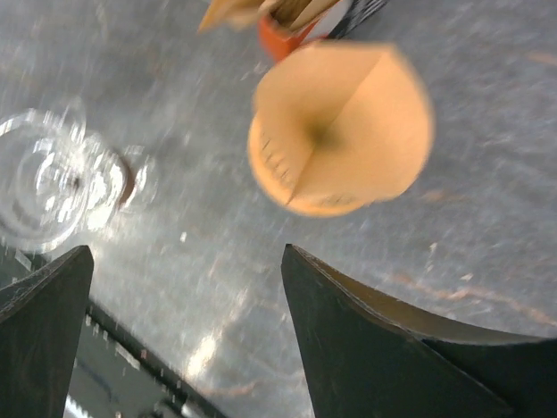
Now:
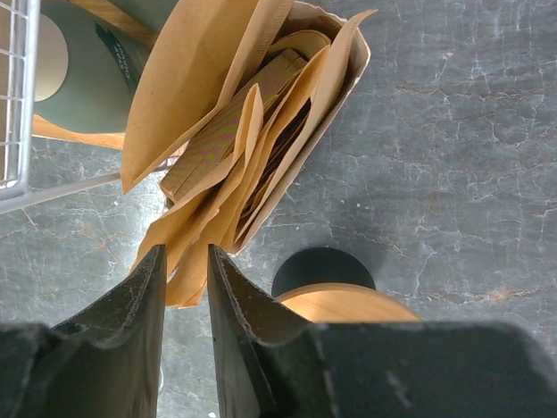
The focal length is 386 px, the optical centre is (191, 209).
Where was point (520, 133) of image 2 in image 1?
[491, 80]
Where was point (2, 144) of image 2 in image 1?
out of view
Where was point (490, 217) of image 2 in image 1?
[450, 135]
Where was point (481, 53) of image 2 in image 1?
[487, 14]
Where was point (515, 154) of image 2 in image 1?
[482, 93]
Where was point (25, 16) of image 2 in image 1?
out of view
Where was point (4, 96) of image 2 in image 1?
out of view
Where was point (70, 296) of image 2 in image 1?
[108, 103]
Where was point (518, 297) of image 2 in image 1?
[447, 201]
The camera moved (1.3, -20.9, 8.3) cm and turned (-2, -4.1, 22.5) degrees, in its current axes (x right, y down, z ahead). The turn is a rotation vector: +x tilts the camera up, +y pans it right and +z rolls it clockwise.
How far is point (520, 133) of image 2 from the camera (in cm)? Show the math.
Match in image 1: (491, 80)
Lens distortion: small
Without the rotation = (491, 80) rotated by (2, 4.1, -22.5) degrees = (461, -62)
Disparity in y = -62 − 133 = -195 px
Pixels from centre = -62 − 209 = -271 px
Depth = (focal length × move down − pixels from centre × move ahead) ÷ disparity = (386 × (-20.9) − (-271) × 8.3) ÷ (-195) = (-8067.4 − (-2249.3)) ÷ (-195) = -5818.1 ÷ (-195) = 29.8 cm
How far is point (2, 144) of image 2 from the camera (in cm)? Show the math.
Match in image 1: out of view, so can't triangulate
Depth ≈ 11.5 cm
